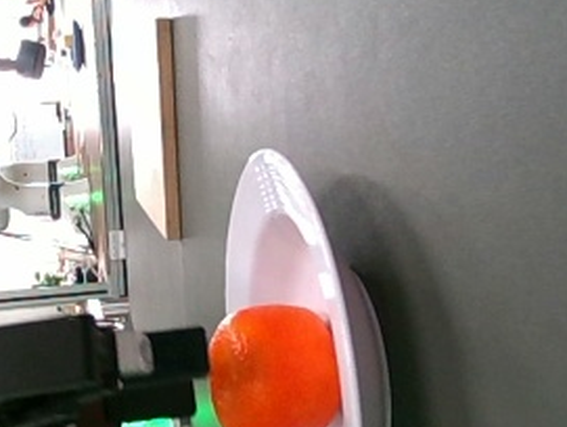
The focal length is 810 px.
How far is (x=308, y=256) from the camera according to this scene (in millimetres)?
408

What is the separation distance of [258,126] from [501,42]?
29.0cm

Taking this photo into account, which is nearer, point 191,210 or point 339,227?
point 339,227

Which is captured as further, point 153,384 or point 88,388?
point 153,384

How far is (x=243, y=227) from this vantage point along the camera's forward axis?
0.444 meters

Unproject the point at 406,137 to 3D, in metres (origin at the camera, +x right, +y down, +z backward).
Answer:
(0.046, -0.029, -0.313)

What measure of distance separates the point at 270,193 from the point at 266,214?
0.021 meters

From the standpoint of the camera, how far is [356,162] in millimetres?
365

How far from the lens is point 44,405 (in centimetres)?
34.3

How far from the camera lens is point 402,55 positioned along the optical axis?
0.313m

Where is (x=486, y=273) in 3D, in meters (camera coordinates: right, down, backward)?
(0.064, 0.019, -0.263)

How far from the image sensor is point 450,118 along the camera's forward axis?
280 mm

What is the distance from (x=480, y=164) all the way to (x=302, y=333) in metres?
0.129

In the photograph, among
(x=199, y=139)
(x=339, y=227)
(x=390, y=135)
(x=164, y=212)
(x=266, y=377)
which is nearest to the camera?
(x=390, y=135)

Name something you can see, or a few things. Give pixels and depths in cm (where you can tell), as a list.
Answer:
- plate (275, 208)
- orange (275, 375): 35.2 cm

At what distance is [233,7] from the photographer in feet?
1.857

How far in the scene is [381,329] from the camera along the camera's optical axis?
0.349 meters

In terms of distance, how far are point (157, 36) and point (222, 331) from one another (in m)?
0.545
